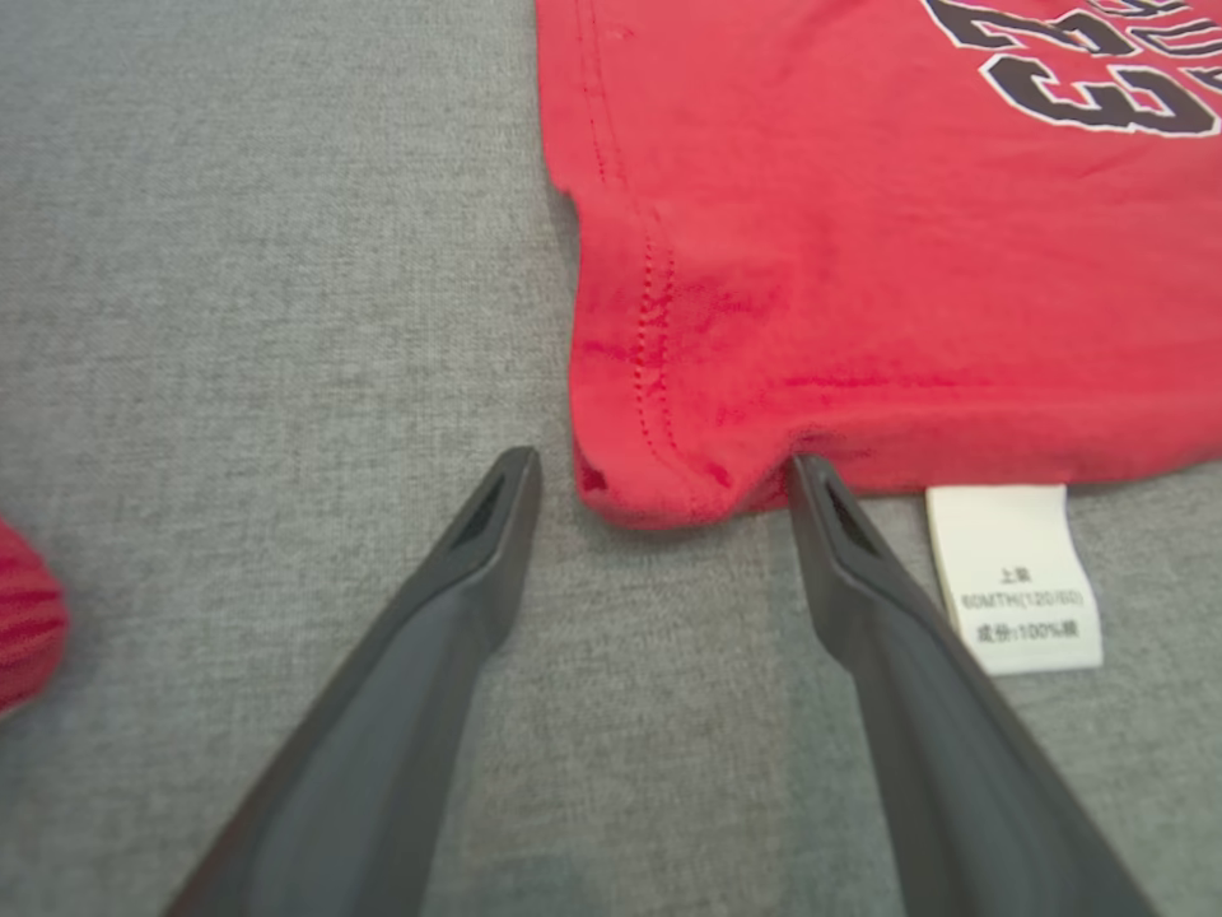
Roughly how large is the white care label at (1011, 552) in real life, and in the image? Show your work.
True size: about 3.2 cm
Edges: (1004, 485), (1026, 673)
Apparent size = sqrt((1026 - 1004)^2 + (673 - 485)^2) = 189 px
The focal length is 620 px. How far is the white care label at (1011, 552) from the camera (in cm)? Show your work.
Depth = focal length * true size / apparent size = 620 * 3.2 / 189 = 10.5 cm
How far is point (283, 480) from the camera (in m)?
0.10
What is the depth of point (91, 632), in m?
0.08
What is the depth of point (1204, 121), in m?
0.19
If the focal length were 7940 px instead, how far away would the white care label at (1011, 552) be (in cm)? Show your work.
Depth = focal length * true size / apparent size = 7940 * 3.2 / 189 = 134.4 cm
